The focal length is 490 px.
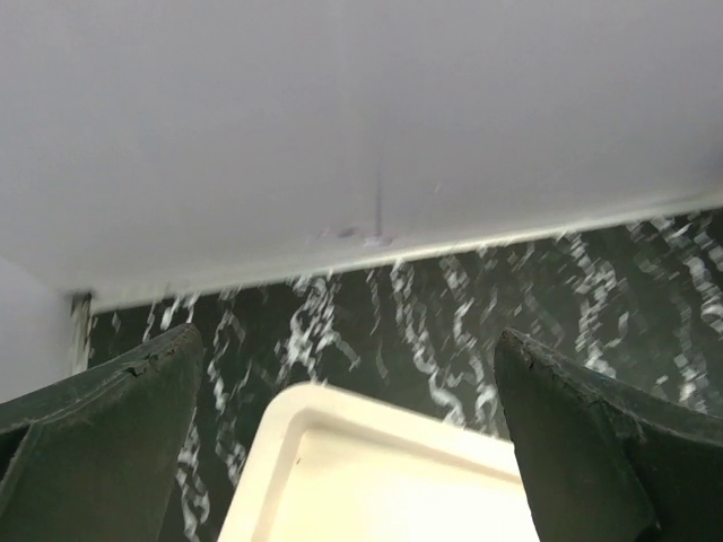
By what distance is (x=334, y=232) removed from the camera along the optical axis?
22.74 inches

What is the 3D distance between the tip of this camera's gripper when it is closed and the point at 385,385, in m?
0.396

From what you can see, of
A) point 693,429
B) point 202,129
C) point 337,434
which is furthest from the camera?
point 202,129

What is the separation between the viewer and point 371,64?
1.285ft

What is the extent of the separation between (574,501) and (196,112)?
394mm

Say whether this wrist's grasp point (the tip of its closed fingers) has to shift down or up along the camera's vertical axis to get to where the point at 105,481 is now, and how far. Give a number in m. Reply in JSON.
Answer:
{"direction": "down", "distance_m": 0.020}

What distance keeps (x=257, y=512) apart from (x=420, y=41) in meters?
0.346

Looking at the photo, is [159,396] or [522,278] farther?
[522,278]

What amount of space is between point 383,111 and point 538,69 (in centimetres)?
13.8

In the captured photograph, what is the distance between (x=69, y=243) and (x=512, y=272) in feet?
1.637

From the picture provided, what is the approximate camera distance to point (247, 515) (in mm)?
233

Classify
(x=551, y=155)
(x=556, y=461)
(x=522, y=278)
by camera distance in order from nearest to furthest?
(x=556, y=461) < (x=551, y=155) < (x=522, y=278)

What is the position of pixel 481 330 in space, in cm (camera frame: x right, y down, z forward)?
(13.7, 6.7, 55.6)

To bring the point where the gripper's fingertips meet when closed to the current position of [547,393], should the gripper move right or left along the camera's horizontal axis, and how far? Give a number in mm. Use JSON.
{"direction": "right", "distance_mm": 46}

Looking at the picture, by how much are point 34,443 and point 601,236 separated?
0.642 meters

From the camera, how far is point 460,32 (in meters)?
0.380

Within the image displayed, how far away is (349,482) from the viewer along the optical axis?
26.6 centimetres

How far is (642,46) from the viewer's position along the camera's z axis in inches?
16.63

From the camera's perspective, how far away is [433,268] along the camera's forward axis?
1.953ft

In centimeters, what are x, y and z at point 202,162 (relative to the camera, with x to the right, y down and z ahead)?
(-14.6, -10.1, 44.9)

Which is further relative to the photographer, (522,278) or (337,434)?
(522,278)

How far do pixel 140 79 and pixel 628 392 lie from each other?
1.270 ft

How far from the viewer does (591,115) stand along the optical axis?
483mm

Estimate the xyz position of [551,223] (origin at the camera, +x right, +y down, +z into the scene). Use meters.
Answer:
(0.237, -0.060, 0.611)

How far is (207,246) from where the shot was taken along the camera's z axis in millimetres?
560

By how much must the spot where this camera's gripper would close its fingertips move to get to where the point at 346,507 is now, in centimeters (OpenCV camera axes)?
(-0.4, 10.8, 11.0)

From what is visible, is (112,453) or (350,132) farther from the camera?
(350,132)
